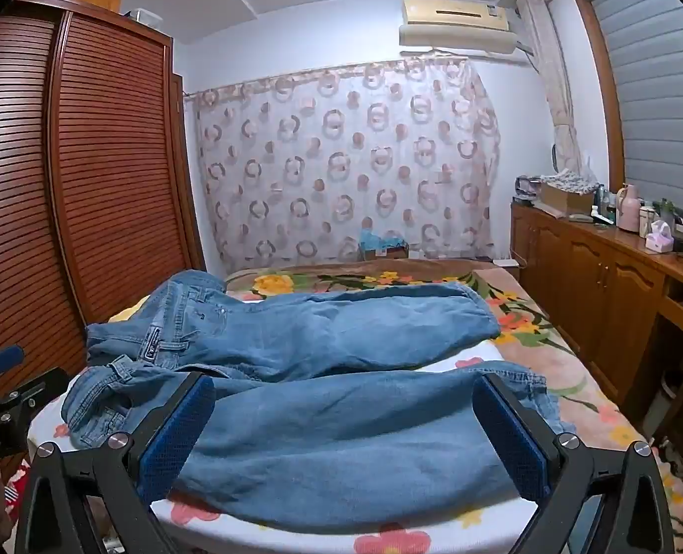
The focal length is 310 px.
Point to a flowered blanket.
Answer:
(520, 307)

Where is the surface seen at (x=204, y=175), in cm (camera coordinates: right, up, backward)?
(-110.9, 84.0, -224.4)

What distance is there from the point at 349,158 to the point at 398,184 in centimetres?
39.3

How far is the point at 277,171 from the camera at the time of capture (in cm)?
218.2

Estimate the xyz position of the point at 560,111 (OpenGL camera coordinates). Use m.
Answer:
(1.476, 1.148, -1.473)

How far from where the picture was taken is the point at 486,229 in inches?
81.53

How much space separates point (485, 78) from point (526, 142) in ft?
1.88

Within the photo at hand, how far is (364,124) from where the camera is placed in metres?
2.02

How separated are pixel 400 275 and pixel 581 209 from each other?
3.740ft

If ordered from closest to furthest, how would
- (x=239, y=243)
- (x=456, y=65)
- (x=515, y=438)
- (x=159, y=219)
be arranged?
(x=515, y=438) → (x=159, y=219) → (x=456, y=65) → (x=239, y=243)

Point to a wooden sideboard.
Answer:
(620, 273)

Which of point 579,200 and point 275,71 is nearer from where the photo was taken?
point 579,200

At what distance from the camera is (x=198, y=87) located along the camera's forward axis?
80.37 inches

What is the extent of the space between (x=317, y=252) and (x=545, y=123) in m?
2.08

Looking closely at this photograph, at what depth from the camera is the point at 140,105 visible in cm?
103.5

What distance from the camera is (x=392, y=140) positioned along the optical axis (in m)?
2.03

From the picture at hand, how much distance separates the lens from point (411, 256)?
2202 millimetres

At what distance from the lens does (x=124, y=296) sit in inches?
40.09
